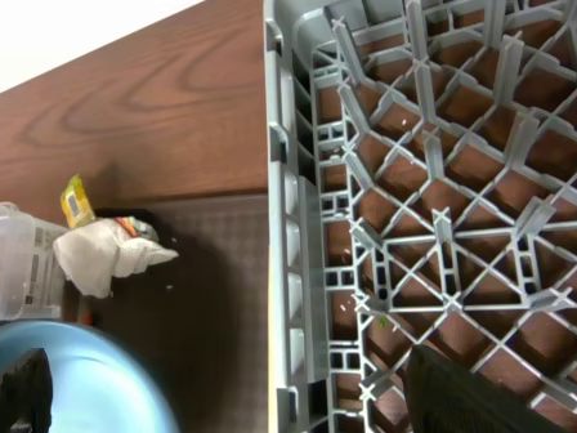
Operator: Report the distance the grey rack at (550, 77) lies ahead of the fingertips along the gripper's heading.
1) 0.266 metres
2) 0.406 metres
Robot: 1) 0.266 metres
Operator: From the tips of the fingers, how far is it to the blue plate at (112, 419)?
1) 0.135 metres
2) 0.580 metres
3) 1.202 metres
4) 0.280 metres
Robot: 4) 0.280 metres
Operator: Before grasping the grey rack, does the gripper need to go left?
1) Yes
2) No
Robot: 2) No
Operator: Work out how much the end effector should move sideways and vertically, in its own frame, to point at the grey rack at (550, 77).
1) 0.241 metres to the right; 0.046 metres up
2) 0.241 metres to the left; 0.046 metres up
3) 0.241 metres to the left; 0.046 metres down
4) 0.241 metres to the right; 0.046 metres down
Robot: 1) 0.241 metres to the right; 0.046 metres up
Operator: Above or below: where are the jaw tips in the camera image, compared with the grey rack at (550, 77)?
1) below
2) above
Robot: 1) below
